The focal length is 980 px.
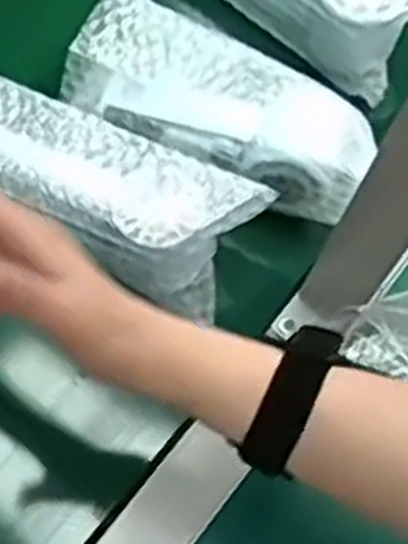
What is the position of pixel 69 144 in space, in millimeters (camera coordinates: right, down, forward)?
(-78, -74, 570)

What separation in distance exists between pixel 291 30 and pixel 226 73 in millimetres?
103

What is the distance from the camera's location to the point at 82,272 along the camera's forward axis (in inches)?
16.83

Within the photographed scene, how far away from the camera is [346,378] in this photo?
433 mm

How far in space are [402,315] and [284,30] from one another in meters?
0.229

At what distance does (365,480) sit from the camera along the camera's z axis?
431 millimetres

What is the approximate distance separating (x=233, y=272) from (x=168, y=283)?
0.435 feet

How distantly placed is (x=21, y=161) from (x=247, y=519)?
10.19 inches

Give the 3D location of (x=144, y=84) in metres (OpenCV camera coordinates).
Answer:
(-0.037, -0.114, 0.601)

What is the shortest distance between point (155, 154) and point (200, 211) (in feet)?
0.140

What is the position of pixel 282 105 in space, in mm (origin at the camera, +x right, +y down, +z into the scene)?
(47, -101, 607)

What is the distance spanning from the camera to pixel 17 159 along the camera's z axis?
56.5 centimetres

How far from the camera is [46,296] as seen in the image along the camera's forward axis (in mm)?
396

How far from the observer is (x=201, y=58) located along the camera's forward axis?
23.95 inches

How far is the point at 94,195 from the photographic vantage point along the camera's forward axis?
0.565 meters

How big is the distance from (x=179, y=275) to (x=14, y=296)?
19.5cm

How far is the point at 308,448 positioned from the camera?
1.446 feet

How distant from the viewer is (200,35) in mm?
613
